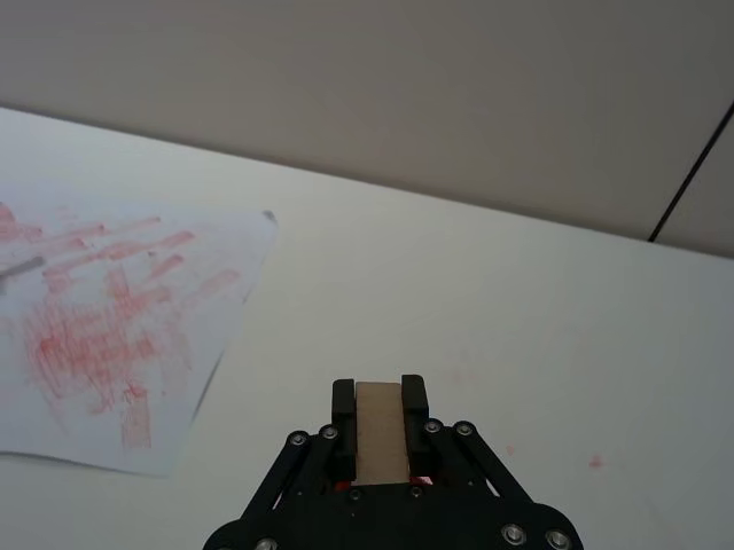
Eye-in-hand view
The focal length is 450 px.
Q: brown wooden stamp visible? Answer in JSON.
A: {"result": true}
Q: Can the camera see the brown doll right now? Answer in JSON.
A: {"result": false}
